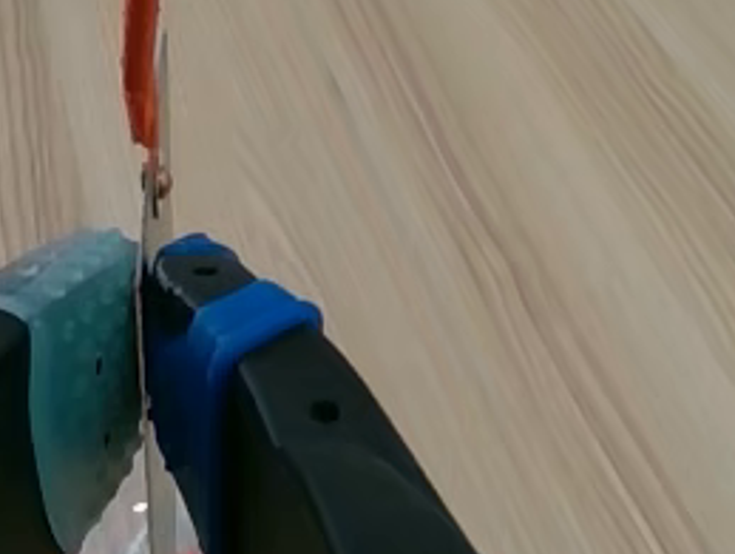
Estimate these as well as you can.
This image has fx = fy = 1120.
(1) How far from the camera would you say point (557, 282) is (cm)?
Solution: 51.3 cm
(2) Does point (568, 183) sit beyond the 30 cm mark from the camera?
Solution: yes
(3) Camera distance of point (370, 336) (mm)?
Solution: 483 mm
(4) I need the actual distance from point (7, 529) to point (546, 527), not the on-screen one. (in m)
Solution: 0.359 m
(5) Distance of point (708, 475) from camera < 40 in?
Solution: yes
